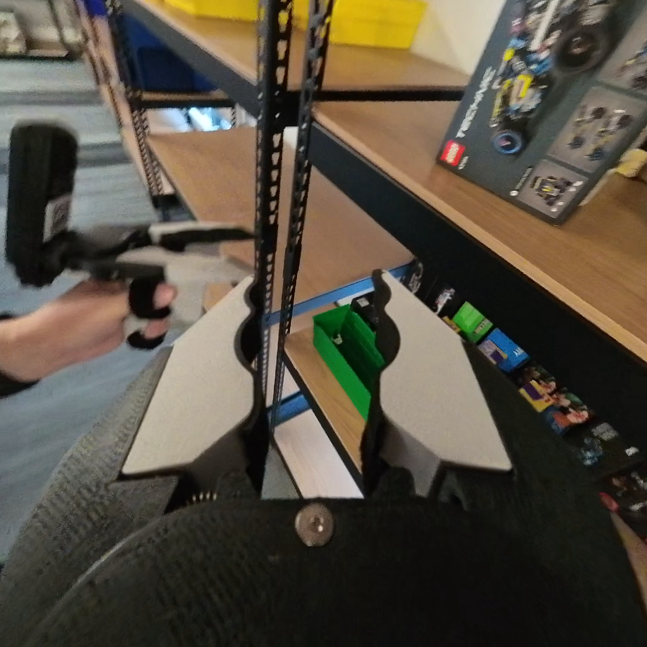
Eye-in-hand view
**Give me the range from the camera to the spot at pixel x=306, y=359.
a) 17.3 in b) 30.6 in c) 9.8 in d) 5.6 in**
b

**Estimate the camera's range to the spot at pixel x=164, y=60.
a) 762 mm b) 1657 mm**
b

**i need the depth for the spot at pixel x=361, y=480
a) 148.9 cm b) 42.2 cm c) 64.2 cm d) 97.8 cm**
c

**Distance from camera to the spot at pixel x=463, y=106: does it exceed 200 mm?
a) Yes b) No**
a

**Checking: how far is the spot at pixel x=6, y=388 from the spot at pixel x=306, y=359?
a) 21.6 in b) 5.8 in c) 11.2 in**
a

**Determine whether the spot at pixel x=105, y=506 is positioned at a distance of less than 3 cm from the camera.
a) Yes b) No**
b

